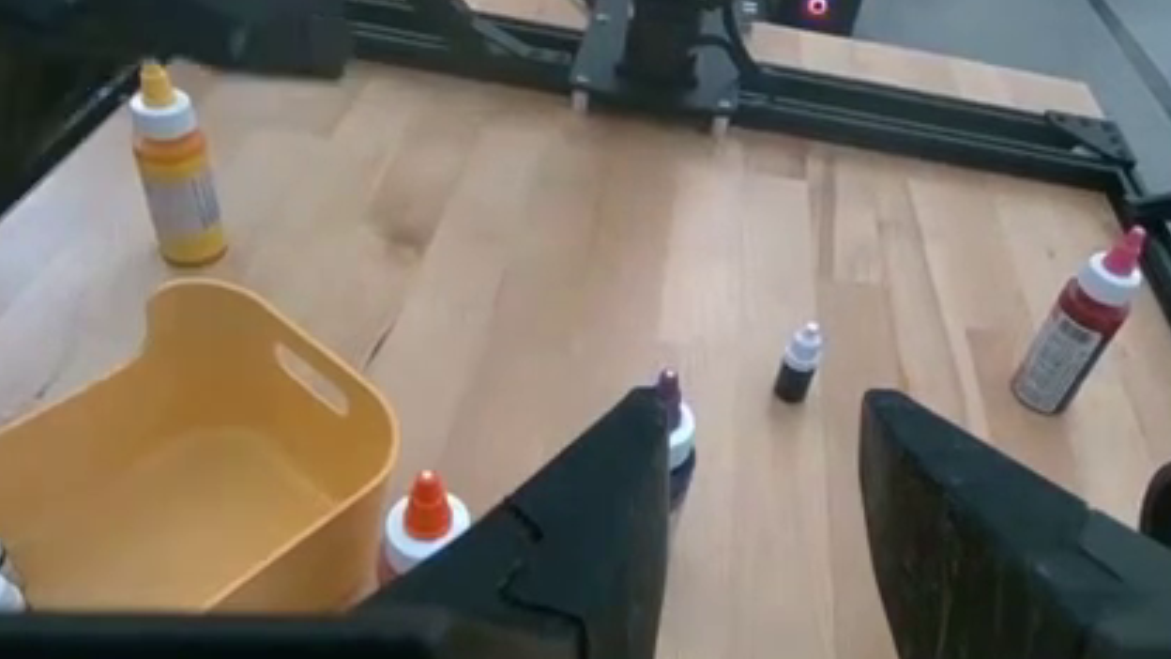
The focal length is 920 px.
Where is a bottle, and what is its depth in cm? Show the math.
Pixel: (1096, 299)
Endpoints: (1028, 404), (1142, 233)
Apparent size = sqrt((1142 - 1028)**2 + (404 - 233)**2) = 206 px
Physical size ~ 11.4 cm
Depth = focal length * physical size / apparent size = 920 * 11.4 / 206 = 50.9 cm
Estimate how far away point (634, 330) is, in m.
0.519
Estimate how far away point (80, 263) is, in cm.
49.1
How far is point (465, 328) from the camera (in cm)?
50.0
